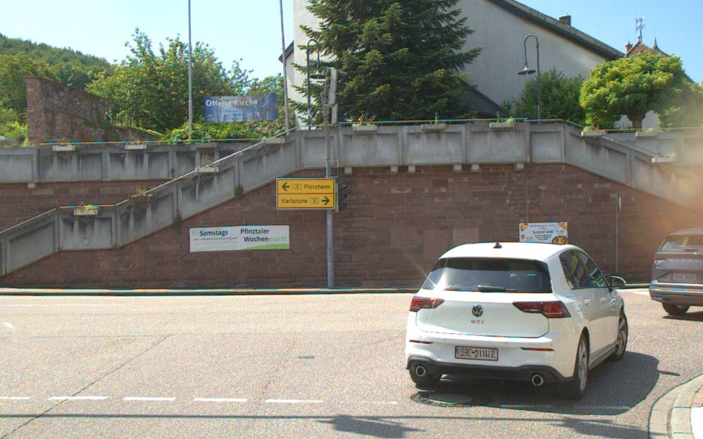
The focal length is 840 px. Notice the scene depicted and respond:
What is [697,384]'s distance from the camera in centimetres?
823

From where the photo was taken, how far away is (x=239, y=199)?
29.6m

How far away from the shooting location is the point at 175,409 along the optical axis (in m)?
7.44

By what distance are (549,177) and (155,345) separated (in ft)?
66.8

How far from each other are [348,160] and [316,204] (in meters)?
1.83

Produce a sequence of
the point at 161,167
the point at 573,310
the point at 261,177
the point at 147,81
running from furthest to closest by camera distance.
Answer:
the point at 147,81
the point at 161,167
the point at 261,177
the point at 573,310

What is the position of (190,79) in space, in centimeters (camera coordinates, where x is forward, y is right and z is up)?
(4998, -951, 789)

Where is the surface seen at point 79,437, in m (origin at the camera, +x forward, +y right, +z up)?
(6.48, -2.10, -1.61)

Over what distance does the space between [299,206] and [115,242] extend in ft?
21.7

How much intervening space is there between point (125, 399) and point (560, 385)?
409cm

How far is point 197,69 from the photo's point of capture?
4930 centimetres

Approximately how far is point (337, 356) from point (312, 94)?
26876 millimetres

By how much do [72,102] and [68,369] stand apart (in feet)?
108

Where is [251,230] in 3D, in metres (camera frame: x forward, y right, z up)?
(29.20, -3.48, -0.37)

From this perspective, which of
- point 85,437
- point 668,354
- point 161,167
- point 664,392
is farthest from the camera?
point 161,167

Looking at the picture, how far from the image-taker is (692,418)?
7.18 meters

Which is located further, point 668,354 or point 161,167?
point 161,167

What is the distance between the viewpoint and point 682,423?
22.9ft

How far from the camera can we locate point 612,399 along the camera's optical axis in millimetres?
8029

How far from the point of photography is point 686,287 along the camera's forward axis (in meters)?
14.4

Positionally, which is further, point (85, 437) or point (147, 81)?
point (147, 81)

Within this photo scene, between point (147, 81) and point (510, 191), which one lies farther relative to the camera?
point (147, 81)

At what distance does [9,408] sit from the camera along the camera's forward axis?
7.56 meters
